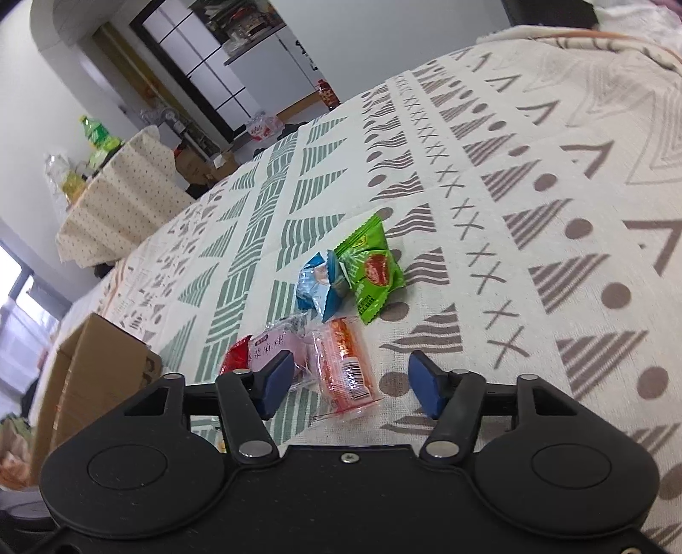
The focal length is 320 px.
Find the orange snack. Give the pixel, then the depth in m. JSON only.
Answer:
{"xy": [345, 367], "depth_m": 0.162}

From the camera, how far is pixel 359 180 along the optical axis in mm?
301

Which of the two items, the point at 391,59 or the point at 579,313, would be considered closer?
the point at 579,313

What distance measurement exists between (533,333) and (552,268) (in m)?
0.039

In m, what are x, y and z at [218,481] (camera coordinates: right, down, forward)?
(-0.023, 0.036, 0.044)

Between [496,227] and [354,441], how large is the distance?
5.91 inches

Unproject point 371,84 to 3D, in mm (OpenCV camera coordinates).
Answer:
(101, -920, 1294)

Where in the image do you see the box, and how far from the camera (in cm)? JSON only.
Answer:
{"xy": [93, 376], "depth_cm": 20.6}

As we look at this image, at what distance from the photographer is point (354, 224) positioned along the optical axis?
26.3cm

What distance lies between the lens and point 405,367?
0.161m

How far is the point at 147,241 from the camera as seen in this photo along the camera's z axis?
2.327 feet

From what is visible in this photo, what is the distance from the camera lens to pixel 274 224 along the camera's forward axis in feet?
1.130

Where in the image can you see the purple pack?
[279,346]

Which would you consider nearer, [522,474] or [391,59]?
[522,474]

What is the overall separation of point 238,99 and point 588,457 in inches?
140.33

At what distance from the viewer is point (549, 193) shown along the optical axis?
169 mm

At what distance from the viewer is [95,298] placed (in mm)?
769

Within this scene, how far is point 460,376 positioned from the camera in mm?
93

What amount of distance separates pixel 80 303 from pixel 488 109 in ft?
4.527

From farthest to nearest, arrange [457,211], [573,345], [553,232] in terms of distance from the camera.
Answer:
1. [457,211]
2. [553,232]
3. [573,345]
